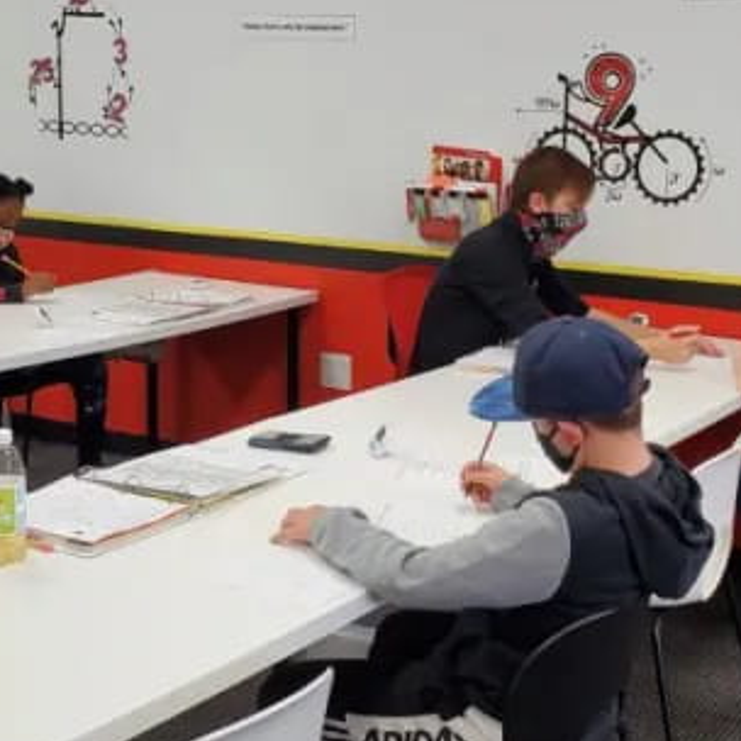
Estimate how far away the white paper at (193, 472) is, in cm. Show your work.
Opposite edges: (78, 476), (284, 476)
Actual size ≈ 36.7 cm
Apparent size = 284 - 78 = 206 px
Focal length ≈ 1420 px
Depth = focal length * actual size / apparent size = 1420 * 36.7 / 206 = 253.0 cm
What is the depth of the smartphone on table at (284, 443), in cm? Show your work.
Opposite edges: (247, 438), (329, 444)
Actual size ≈ 15.9 cm
Apparent size = sqrt((329 - 247)^2 + (444 - 438)^2) = 82 px
Depth = focal length * actual size / apparent size = 1420 * 15.9 / 82 = 275.3 cm
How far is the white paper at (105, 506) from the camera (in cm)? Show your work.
Opposite edges: (26, 519), (184, 507)
Actual size ≈ 25.7 cm
Apparent size = sqrt((184 - 26)^2 + (519 - 507)^2) = 158 px
Depth = focal length * actual size / apparent size = 1420 * 25.7 / 158 = 231.0 cm
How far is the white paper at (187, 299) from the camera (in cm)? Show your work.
Opposite edges: (150, 291), (247, 300)
Actual size ≈ 30.9 cm
Apparent size = sqrt((247 - 150)^2 + (300 - 291)^2) = 97 px
Depth = focal length * actual size / apparent size = 1420 * 30.9 / 97 = 452.4 cm
